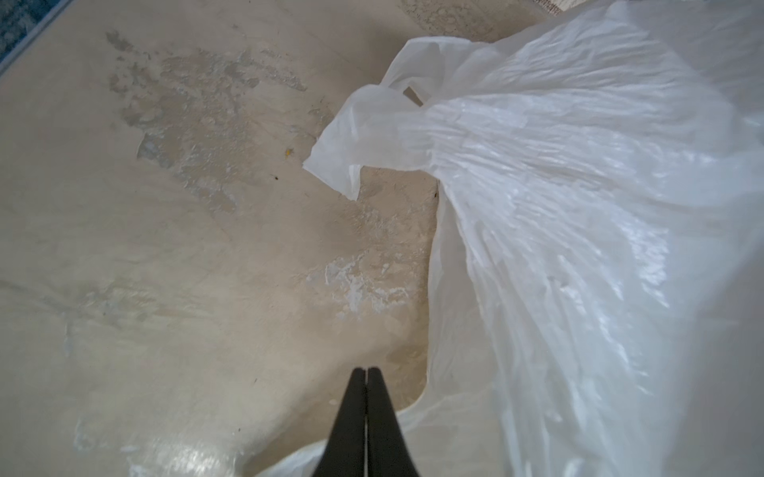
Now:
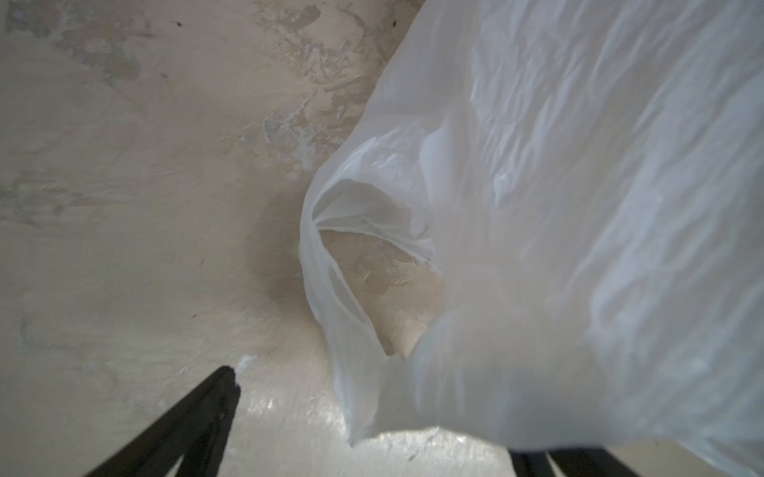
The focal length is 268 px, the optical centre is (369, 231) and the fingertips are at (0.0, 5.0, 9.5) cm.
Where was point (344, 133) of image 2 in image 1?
[386, 286]
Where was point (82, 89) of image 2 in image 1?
[188, 216]
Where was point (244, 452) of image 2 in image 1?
out of view
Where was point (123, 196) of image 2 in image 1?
[201, 312]
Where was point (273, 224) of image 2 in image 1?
[319, 354]
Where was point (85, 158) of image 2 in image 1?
[176, 274]
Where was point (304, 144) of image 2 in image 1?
[354, 289]
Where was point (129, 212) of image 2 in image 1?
[204, 327]
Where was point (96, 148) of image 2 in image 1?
[187, 267]
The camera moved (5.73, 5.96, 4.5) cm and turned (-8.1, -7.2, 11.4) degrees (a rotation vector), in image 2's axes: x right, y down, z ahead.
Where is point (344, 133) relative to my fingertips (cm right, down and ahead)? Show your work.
Match in image 1: (386, 286)
Lens distortion: small, but non-square pixels can throw off triangulation
Estimated depth: about 16.0 cm
Right of the camera: about -1.5 cm
Down from the camera: about -5.5 cm
From the fingertips = (right, down, depth) - fingertips = (-1.5, -5.5, 16.0) - (0.0, 5.0, 9.5) = (-1.5, -10.5, 6.5) cm
Between the fingers? no
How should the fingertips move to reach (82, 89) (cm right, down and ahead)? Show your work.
Match in image 1: (188, 216)
Lens distortion: small
Corrected for the turn = (188, 216) rotated by (8.1, 7.2, -11.4) degrees = (229, 211)
Shift in x = 229 - 82 = 147 px
Pixels from centre = 229 - 369 = -140 px
Depth = (focal length * move right - pixels from centre * move ahead) / shift = (268 * 5.73 - (-140) * 4.5) / 147 = (1535.64 - (-630)) / 147 = 2165.64 / 147 = 14.7 cm
Right of the camera: about -15.9 cm
Down from the camera: about -7.3 cm
From the fingertips = (right, down, depth) - fingertips = (-15.9, -7.3, 14.7) - (0.0, 5.0, 9.5) = (-15.9, -12.3, 5.2) cm
Between the fingers? no
